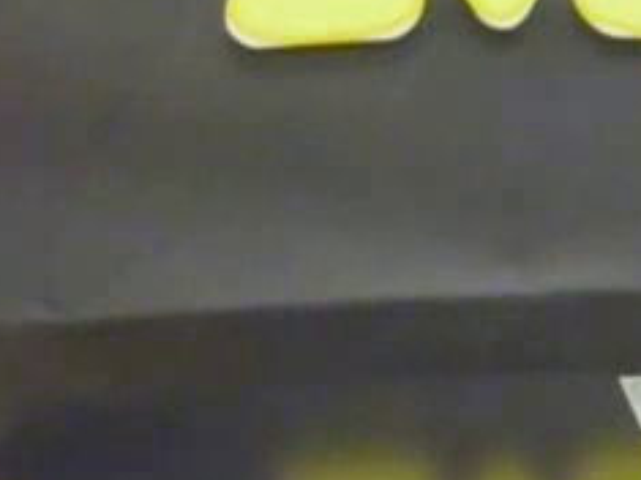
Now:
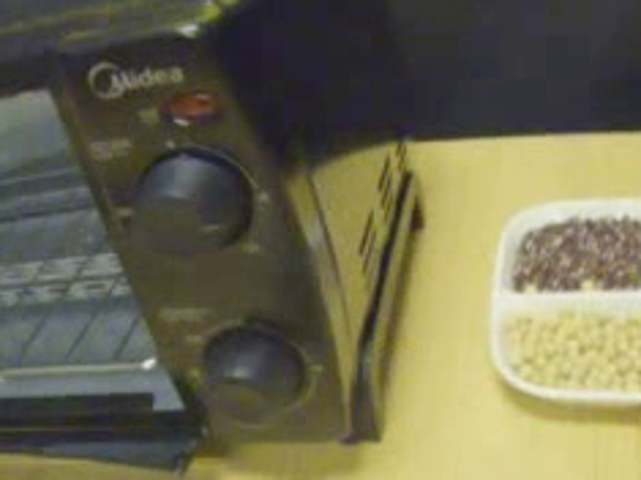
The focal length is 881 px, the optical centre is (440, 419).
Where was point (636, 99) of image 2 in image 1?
out of view
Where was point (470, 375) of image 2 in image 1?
out of view
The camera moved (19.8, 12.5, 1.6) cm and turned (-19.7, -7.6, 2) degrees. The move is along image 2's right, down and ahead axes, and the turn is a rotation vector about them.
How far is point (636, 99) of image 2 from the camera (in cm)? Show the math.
In image 1: out of view, so can't triangulate
Estimated depth ≈ 59.7 cm
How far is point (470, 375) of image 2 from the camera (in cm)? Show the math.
In image 1: out of view, so can't triangulate
Estimated depth ≈ 38.1 cm
